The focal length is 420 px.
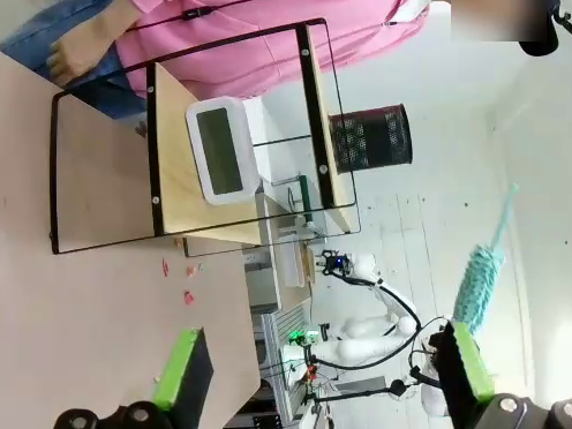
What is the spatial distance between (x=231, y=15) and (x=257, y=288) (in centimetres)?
270.9

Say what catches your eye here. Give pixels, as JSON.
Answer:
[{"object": "duster", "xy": [476, 275]}]

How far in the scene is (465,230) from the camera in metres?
4.180

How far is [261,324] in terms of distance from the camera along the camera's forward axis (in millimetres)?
2307

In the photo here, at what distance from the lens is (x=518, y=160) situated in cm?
360.8

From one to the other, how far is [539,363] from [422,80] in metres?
3.022

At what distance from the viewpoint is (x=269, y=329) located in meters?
2.295

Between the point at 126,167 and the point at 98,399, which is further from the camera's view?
the point at 126,167

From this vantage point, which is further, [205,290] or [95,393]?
[205,290]

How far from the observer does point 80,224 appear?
0.522m

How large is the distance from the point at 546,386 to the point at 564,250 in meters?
1.466

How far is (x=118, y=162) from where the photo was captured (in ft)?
2.106

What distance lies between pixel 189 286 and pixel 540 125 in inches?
128.57

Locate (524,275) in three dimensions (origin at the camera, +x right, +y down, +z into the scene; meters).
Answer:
(2.430, 0.608, 3.743)

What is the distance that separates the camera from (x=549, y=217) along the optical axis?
9.965 feet

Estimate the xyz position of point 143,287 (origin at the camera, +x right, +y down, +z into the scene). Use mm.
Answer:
(-237, 119, 654)

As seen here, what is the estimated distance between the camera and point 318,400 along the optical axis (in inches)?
111.75
